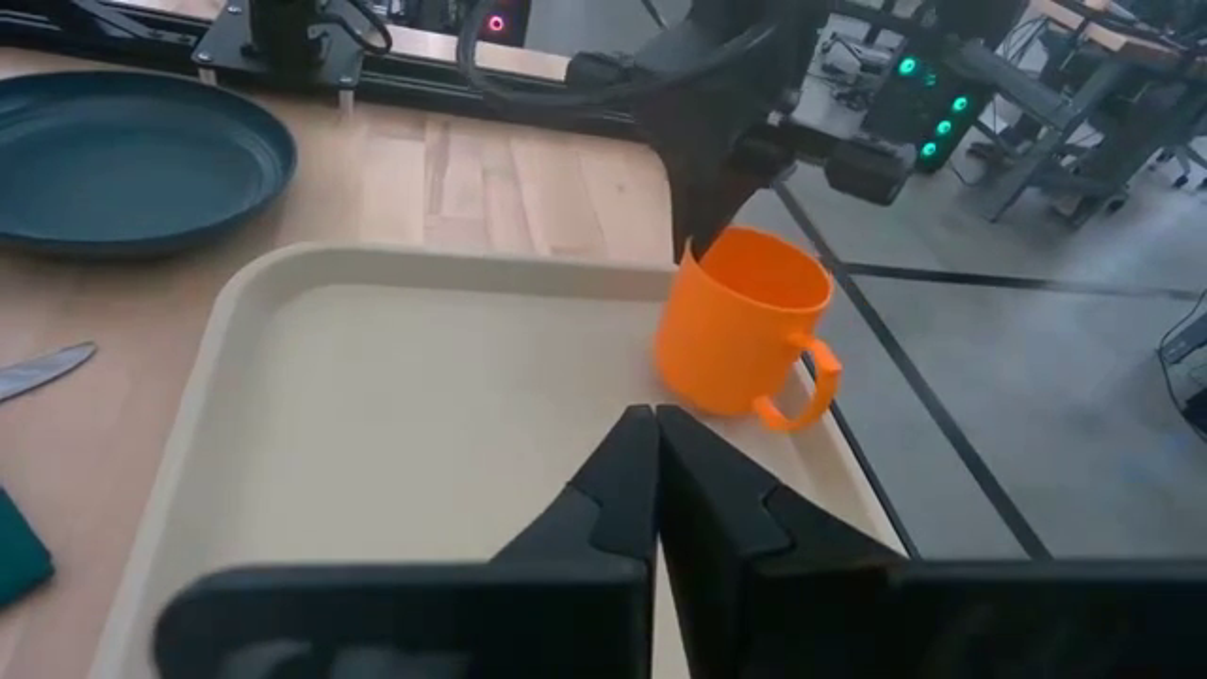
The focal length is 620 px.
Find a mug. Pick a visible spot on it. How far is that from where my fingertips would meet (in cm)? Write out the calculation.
Where the fingertips would meet: pixel (660, 443), depth ~ 10.9 cm
Mug: pixel (747, 302), depth ~ 31.8 cm
Forward = object depth - fingertip depth = 31.8 - 10.9 = 20.9 cm
Right of the fingertips ~ 6.5 cm
Down from the fingertips ~ -3.7 cm
Total distance = sqrt(forward**2 + right**2 + down**2) = sqrt(20.9**2 + 6.5**2 + (-3.7)**2) = 22.2 cm
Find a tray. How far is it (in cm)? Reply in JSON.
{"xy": [417, 380], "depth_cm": 34.6}
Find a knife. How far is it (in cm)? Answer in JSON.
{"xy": [44, 368], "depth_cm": 29.4}
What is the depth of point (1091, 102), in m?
2.61
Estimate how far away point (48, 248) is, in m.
0.32
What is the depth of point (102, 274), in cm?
34.4
